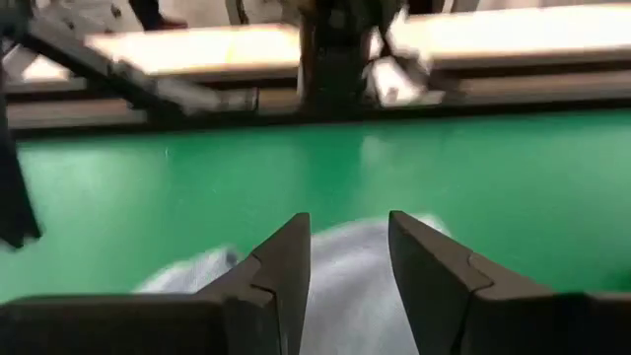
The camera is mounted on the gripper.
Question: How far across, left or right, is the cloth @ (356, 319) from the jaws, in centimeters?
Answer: Just about 1.1 centimeters right.

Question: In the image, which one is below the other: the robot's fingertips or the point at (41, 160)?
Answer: The robot's fingertips appear below the point at (41, 160) in the image.

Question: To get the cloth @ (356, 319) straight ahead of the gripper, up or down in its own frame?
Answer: The gripper should go down.

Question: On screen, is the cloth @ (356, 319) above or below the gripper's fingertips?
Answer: The cloth @ (356, 319) appears below the gripper's fingertips in the shot.

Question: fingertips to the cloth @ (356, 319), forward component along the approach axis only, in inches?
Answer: I'd say 1.4 inches.

